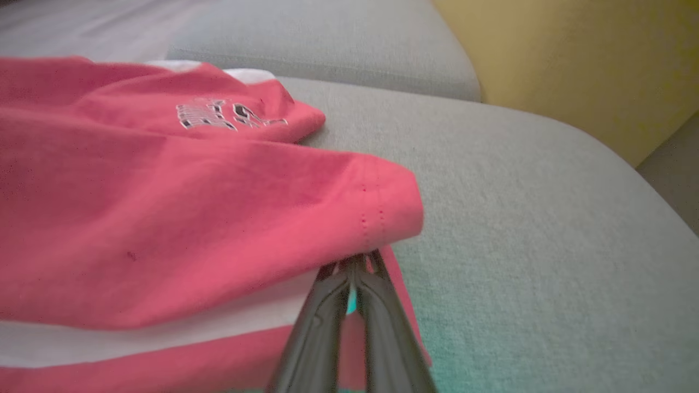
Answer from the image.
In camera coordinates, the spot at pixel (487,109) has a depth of 0.325 metres.
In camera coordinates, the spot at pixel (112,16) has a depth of 1.380 metres.
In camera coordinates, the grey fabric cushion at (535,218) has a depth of 0.191 metres.
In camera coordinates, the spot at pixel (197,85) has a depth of 0.196 metres.
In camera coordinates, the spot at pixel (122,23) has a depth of 1.313 metres.
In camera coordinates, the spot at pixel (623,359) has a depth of 0.135 metres.
